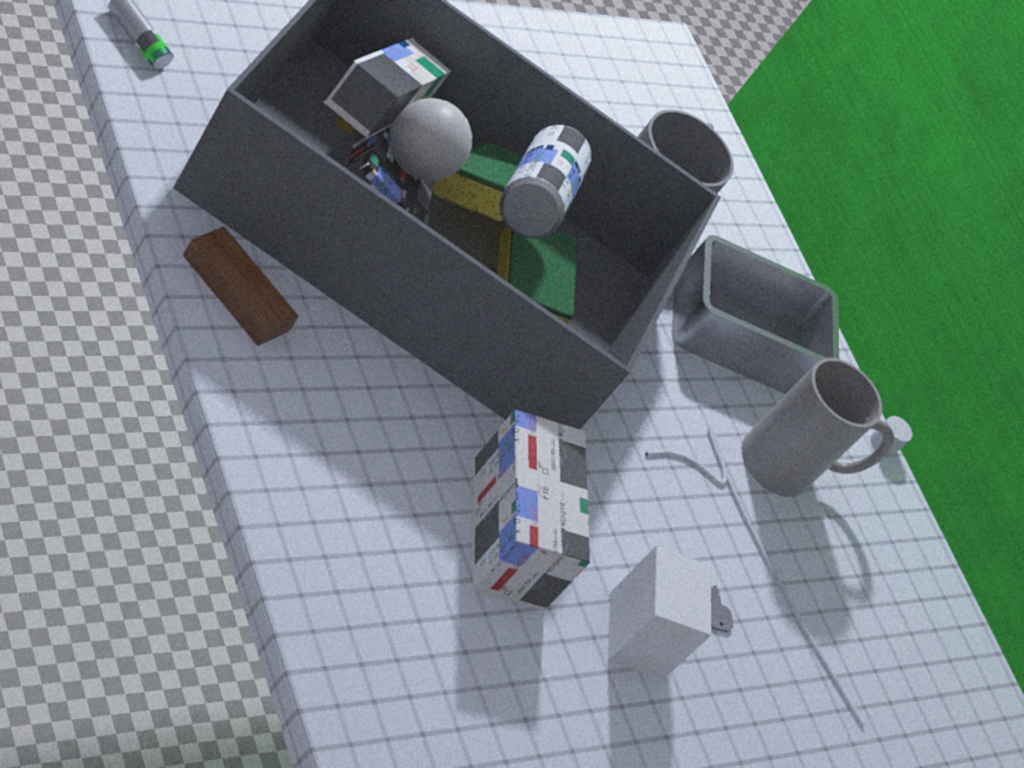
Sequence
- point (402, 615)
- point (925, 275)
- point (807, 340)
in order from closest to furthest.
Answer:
point (402, 615)
point (807, 340)
point (925, 275)

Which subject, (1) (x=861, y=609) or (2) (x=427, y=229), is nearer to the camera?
(2) (x=427, y=229)

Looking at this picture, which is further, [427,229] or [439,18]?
[439,18]

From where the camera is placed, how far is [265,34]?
5.917 feet

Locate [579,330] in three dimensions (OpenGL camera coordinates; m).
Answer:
(0.059, 0.046, -1.767)

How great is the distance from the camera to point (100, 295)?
2.616m

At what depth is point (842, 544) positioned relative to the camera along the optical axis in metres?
1.771

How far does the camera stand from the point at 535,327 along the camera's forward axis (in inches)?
62.75

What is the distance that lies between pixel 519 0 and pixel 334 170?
191.2 centimetres

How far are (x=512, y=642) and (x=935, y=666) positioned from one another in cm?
41.7

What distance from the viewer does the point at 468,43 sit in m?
1.767

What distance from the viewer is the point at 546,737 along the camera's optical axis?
4.910 ft

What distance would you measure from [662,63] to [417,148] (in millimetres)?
507

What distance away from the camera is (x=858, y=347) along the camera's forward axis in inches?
84.33

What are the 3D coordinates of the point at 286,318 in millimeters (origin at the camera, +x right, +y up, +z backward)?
(-176, 51, -1588)

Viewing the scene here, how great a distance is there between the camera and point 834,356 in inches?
71.99

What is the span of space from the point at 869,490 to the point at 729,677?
0.294 metres

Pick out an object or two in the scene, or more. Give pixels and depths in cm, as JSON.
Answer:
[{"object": "mug", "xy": [816, 429], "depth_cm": 170.6}, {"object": "ball", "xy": [431, 139], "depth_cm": 163.0}]
